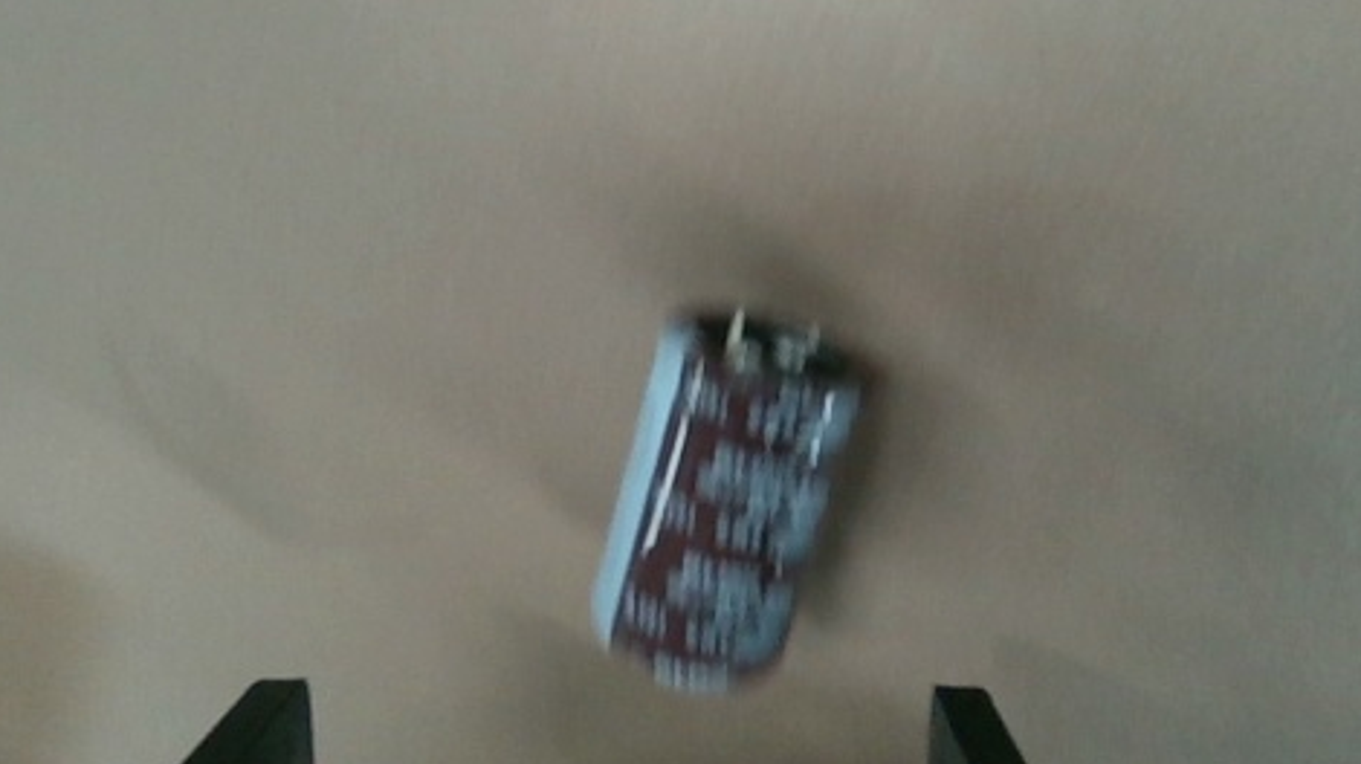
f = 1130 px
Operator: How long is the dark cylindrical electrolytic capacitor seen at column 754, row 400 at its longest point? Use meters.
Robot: Approximately 0.053 meters
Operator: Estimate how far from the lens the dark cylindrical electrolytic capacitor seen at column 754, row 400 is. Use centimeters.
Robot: Approximately 14.4 centimeters
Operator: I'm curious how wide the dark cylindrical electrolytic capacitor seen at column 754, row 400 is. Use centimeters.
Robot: Approximately 2.7 centimeters
